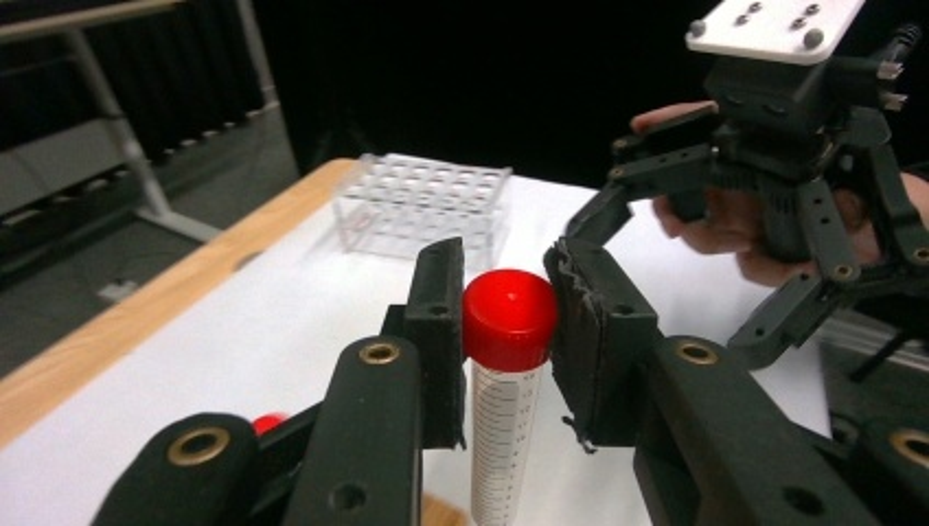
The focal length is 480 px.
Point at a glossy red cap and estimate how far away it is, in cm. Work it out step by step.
Position in the image: (511, 310)
Edges: (509, 270), (509, 371)
Apparent size = 371 - 270 = 101 px
Actual size ~ 2.1 cm
Distance = focal length * actual size / apparent size = 480 * 2.1 / 101 = 10.0 cm
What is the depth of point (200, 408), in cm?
34.2
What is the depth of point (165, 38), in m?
1.988
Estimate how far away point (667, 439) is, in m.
0.070
